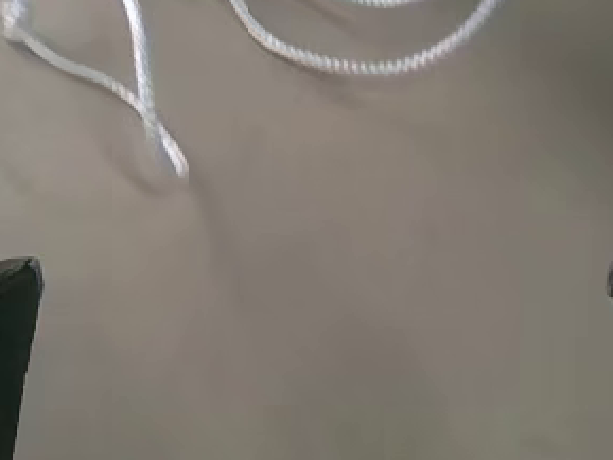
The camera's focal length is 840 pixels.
The spot at pixel (391,172) sits 18.2 cm from the camera.
The distance from the spot at pixel (310,151) to the spot at pixel (408,420) is 6.1 cm.
Between the spot at pixel (310,151) and the spot at pixel (408,420), the one that comes first in depth is the spot at pixel (408,420).
The Euclidean distance from the spot at pixel (314,183) to the spot at pixel (391,172) measures 1.8 cm.
A string stretched from the spot at pixel (128,225) to the spot at pixel (393,340) would measure 5.4 cm.
From the lens, the spot at pixel (128,225) is about 15.4 cm away.
The estimated depth of the spot at pixel (153,62) from the camera is 17.8 cm.
